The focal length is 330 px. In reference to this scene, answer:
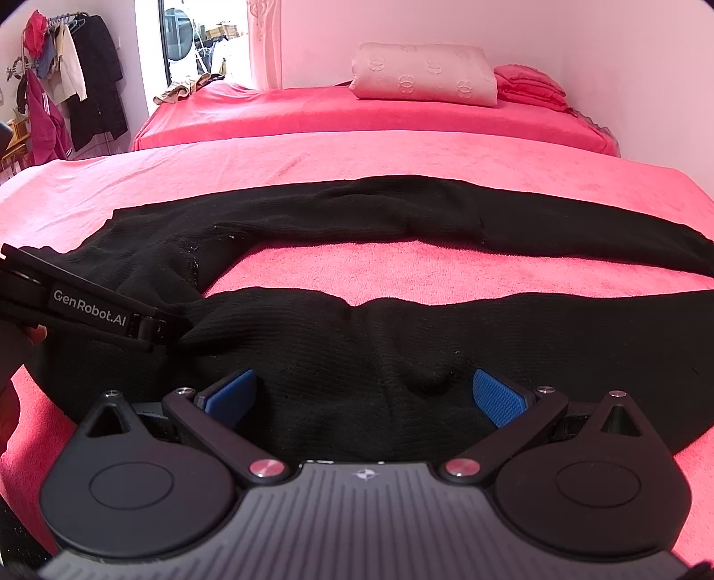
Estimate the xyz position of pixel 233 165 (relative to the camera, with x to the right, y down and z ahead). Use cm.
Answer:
(-20.6, -20.3, 49.0)

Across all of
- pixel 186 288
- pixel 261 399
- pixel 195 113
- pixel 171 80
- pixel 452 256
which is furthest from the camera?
pixel 171 80

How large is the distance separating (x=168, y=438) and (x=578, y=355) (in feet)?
0.602

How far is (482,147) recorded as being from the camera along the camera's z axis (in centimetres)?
46.1

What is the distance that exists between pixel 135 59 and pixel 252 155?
196.3 cm

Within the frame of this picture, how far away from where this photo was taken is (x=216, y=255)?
248 millimetres

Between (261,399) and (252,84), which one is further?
(252,84)

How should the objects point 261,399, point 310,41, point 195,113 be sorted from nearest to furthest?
point 261,399 → point 195,113 → point 310,41

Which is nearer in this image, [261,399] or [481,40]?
[261,399]

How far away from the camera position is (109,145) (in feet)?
5.398

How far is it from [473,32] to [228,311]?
166.9cm

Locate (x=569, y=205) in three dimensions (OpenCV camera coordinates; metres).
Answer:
(0.213, -0.086, 0.284)

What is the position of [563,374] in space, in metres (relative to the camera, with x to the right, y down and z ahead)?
(0.102, 0.042, 0.141)

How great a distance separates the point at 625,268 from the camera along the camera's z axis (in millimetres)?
216

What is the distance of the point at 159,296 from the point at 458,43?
165.1 centimetres

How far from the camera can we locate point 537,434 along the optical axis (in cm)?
6.6

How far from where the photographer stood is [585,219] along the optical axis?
0.855ft

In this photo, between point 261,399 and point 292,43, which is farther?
point 292,43

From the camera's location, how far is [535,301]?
6.78 inches

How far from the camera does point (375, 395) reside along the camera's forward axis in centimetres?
13.8

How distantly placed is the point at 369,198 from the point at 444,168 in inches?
6.63

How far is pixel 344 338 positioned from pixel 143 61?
7.841 feet

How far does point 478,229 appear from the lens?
24.4 centimetres
